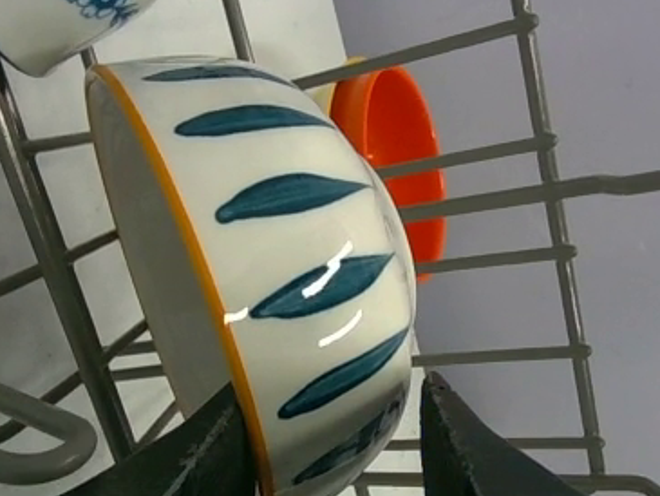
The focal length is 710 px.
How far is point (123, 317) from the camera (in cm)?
26.1
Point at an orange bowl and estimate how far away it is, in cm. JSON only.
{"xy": [382, 113], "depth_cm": 39.3}
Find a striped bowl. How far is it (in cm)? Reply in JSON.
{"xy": [264, 243], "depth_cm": 12.7}
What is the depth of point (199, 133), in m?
0.127
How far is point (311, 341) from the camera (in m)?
0.131
